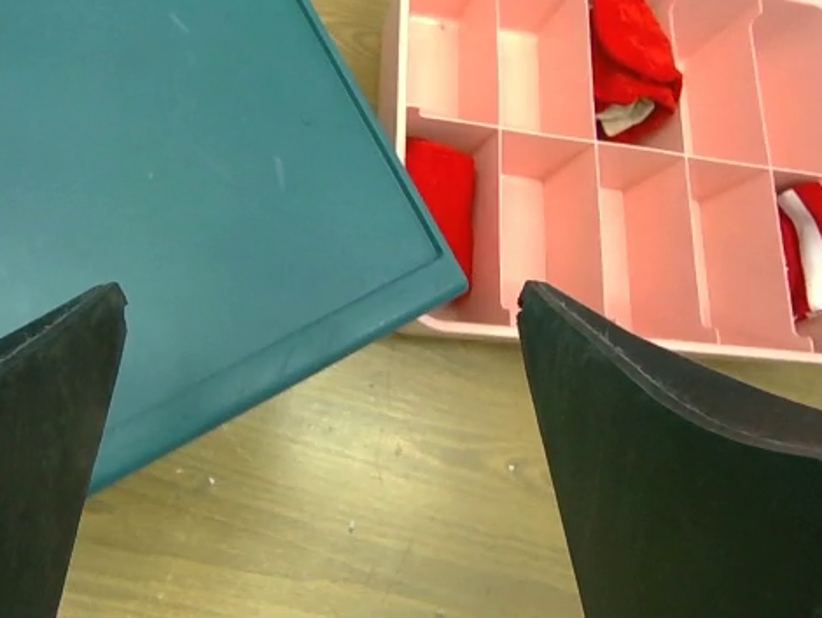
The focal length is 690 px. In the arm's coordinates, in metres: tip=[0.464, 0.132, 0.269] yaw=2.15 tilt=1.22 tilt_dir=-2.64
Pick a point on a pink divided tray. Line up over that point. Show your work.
Pink divided tray: at (654, 233)
Where the gripper would land: (277, 354)
Gap right in the picture ≈ 0.247 m
Gap up in the picture ≈ 0.095 m
Picture right, in the arm's axes = (cos(yaw), sin(yaw)) = (cos(2.15), sin(2.15)) = (-0.547, 0.837)
Picture up, in the arm's axes = (-sin(yaw), cos(yaw)) = (-0.837, -0.547)
Move = gap right * picture right + gap up * picture up = 0.247 * (-0.547, 0.837) + 0.095 * (-0.837, -0.547) = (-0.215, 0.155) m
Target = tip + move = (0.464, 0.132) + (-0.215, 0.155) = (0.249, 0.287) m
Length of the move = sqrt((-0.215)^2 + 0.155^2) = 0.265 m
Lined up already (within 0.02 m)? 0.265 >= 0.02, so no
